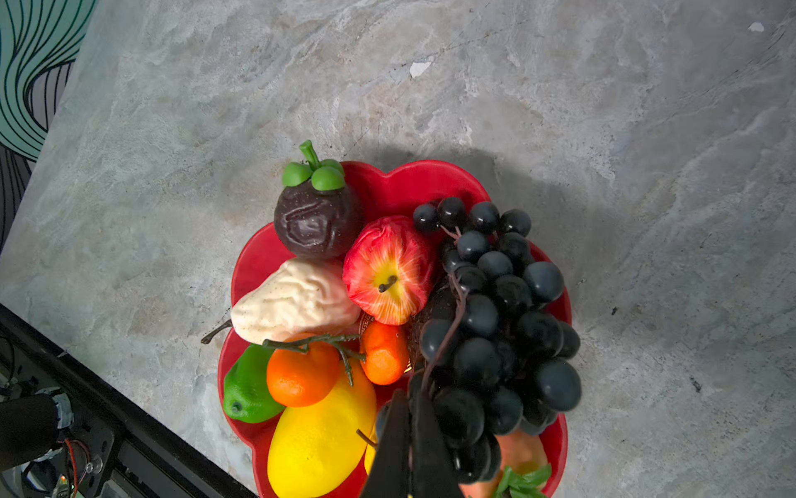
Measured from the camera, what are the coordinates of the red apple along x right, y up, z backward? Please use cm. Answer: -1.3, -1.6, -17.3
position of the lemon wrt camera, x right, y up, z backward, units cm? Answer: -5.8, -11.8, -17.7
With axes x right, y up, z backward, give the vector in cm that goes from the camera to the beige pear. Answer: -8.0, -3.3, -19.1
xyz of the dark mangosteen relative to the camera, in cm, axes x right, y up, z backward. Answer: -5.9, 1.5, -17.8
